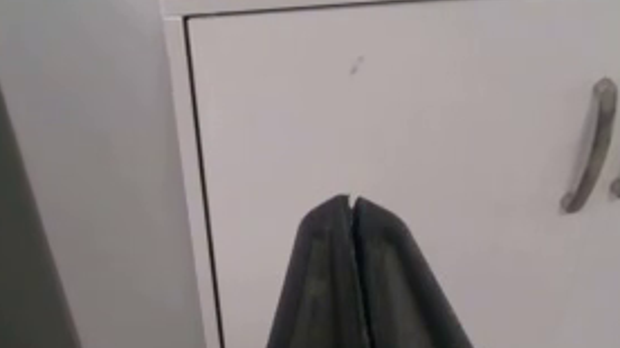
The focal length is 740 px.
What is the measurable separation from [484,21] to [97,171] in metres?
0.43

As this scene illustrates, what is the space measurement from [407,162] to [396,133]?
0.068 feet

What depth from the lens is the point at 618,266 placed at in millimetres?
486

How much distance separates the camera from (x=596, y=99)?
0.40m

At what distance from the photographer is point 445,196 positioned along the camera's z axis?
1.399 feet

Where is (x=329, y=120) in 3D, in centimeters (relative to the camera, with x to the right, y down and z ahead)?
(1.0, -2.7, 38.6)

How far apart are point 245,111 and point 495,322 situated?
24.3 centimetres

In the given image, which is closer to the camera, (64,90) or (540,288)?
(540,288)

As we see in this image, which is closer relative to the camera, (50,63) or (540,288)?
(540,288)

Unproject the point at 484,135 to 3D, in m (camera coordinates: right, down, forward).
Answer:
(0.095, -0.020, 0.407)

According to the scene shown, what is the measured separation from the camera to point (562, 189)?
1.439 feet

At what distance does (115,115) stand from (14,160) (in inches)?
3.84

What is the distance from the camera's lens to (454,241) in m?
0.45

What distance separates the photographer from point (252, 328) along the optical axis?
1.538 ft

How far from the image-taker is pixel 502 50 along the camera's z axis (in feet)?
1.24

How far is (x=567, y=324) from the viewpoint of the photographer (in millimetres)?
515

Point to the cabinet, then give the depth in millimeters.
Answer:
[477,178], 423 millimeters

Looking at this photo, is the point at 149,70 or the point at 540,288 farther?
the point at 149,70
